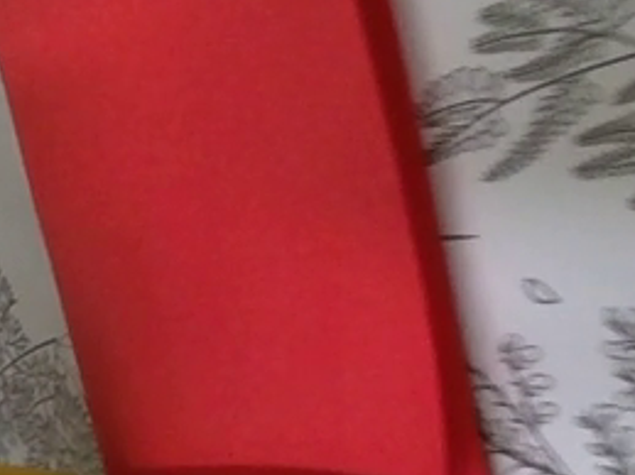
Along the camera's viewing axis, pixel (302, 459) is 14 cm out.
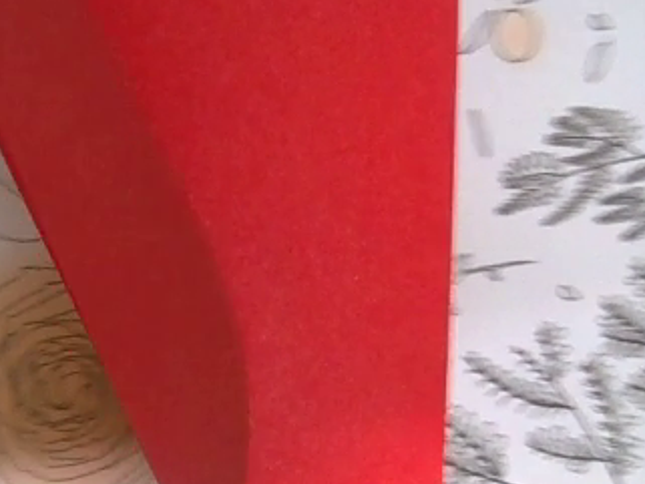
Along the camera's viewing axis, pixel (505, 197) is 15 cm out.
